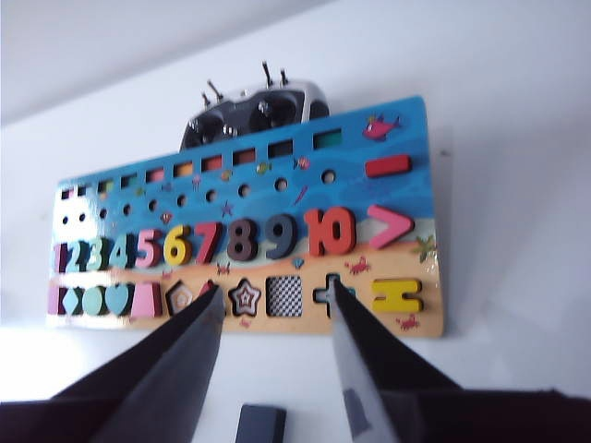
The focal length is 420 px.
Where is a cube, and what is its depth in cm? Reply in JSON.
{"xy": [259, 425], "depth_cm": 29.9}
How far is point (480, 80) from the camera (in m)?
0.38
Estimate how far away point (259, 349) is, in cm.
34.1
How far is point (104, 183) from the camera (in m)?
0.47
